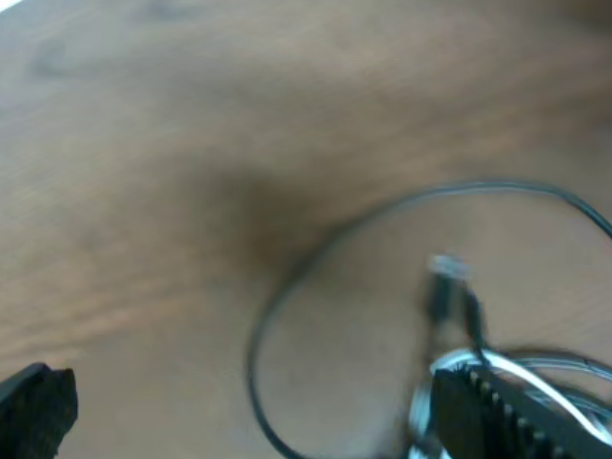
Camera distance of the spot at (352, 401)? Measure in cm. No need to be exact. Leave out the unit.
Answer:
28
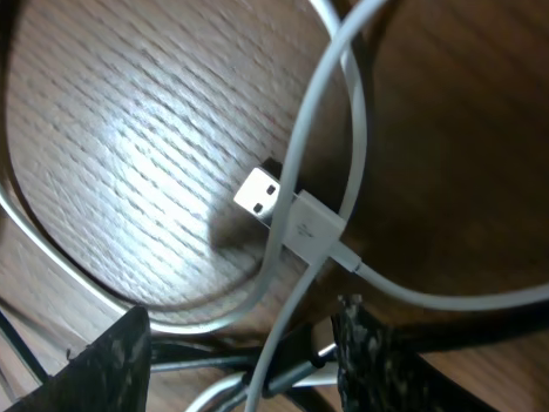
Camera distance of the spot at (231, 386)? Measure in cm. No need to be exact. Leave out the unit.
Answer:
13
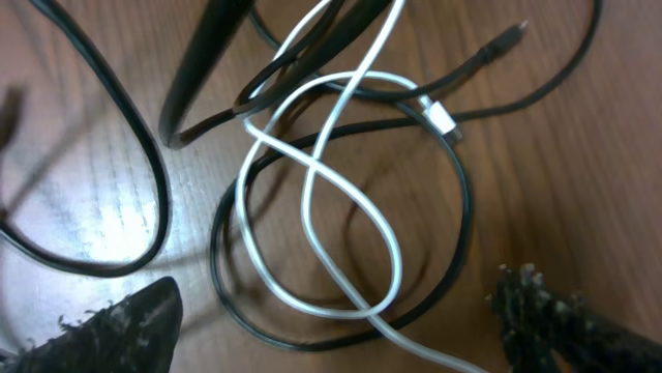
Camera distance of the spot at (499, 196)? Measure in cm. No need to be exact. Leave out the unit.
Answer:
19
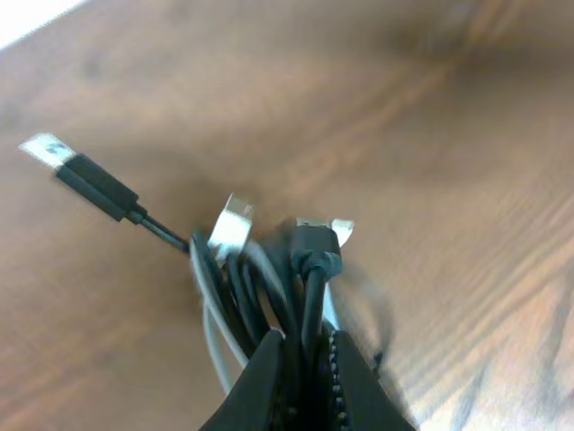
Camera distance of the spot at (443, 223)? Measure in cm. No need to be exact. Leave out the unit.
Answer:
30
